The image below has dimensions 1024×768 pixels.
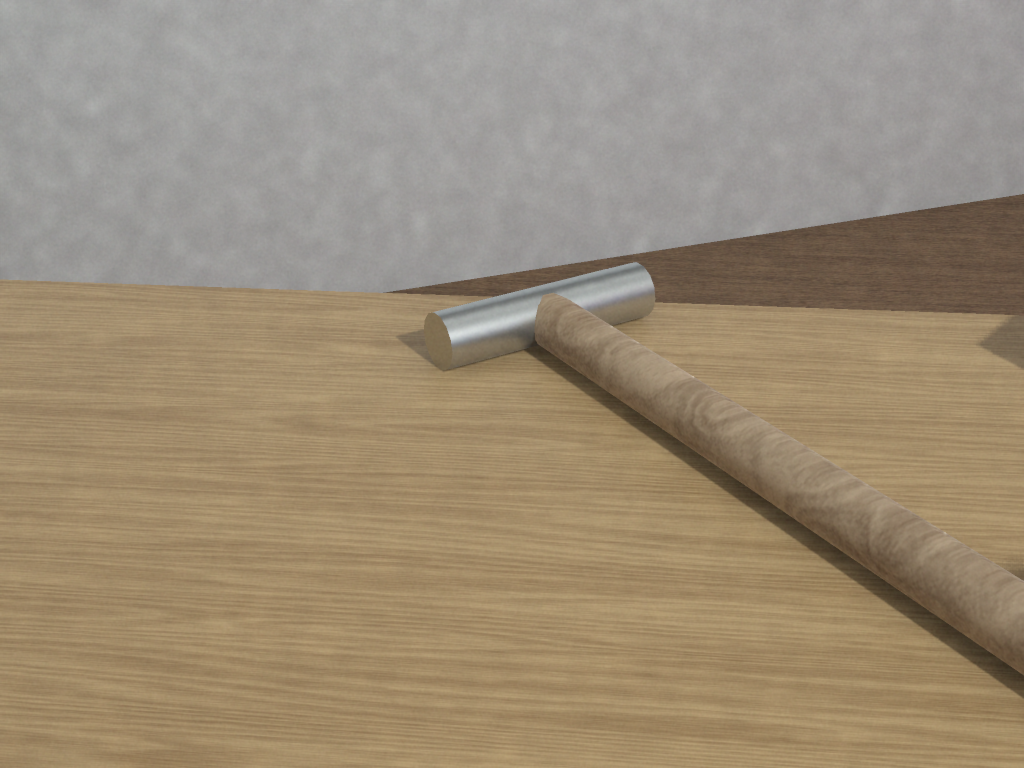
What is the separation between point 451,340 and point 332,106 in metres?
2.244

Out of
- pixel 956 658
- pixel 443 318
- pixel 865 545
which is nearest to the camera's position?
pixel 956 658

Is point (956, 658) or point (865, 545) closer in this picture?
point (956, 658)

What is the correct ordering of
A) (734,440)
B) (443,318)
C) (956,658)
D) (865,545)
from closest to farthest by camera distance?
(956,658)
(865,545)
(734,440)
(443,318)

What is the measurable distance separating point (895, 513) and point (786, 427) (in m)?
0.114

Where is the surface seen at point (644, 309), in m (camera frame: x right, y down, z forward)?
(0.063, -0.035, 0.709)

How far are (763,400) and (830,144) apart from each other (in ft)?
8.950

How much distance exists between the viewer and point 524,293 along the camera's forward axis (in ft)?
2.240

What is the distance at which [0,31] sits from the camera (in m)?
2.557

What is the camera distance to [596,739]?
0.447 metres

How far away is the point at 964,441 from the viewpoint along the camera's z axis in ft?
1.996

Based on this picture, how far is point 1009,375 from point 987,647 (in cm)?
21.8

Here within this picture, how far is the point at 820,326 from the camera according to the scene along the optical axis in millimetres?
710

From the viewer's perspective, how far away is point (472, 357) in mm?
667

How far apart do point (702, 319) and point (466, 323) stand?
0.126 m

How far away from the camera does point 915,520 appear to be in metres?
0.507

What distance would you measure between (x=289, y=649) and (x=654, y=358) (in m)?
0.212

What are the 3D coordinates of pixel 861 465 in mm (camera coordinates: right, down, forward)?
(139, 32, 592)

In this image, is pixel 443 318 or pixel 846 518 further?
pixel 443 318

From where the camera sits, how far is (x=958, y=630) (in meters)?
0.487

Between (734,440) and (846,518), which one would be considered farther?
(734,440)

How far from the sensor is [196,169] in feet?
9.119

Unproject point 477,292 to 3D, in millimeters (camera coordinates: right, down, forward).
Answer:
(-70, -185, 3018)
